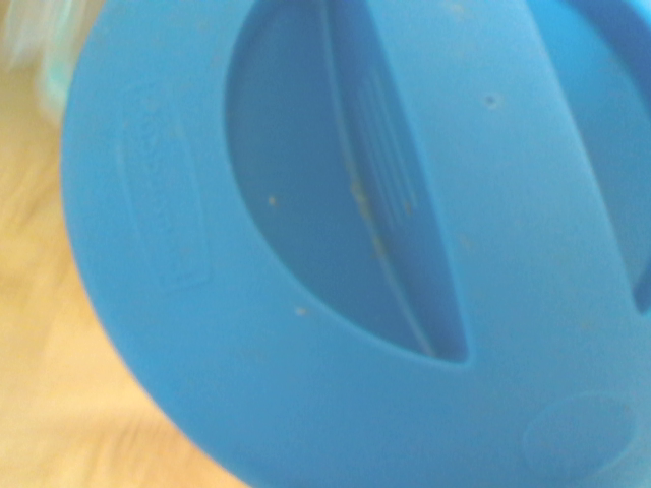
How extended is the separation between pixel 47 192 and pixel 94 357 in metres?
0.103

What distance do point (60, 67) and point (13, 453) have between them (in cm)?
23.0

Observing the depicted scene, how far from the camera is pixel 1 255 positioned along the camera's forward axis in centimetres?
35.8

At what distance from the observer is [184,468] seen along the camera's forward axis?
1.108 feet

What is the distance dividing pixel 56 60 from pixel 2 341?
175mm

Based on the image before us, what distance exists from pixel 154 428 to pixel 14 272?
12.0cm

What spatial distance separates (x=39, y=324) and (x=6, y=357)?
24 mm

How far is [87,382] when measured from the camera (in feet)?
1.131

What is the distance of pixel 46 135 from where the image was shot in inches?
14.91

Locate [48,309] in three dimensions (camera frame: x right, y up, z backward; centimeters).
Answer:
(-15.8, -4.0, -35.3)

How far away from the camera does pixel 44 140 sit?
378 millimetres

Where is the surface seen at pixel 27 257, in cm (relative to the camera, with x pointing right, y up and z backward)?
(-17.3, -1.1, -35.9)

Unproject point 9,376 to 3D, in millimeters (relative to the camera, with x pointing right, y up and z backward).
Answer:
(-174, -76, -342)

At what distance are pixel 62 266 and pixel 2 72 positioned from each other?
131mm

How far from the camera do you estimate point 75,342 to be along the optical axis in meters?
0.350

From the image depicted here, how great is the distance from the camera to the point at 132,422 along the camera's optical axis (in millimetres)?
341

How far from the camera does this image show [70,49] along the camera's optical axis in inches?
15.51

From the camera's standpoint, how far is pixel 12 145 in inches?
14.76
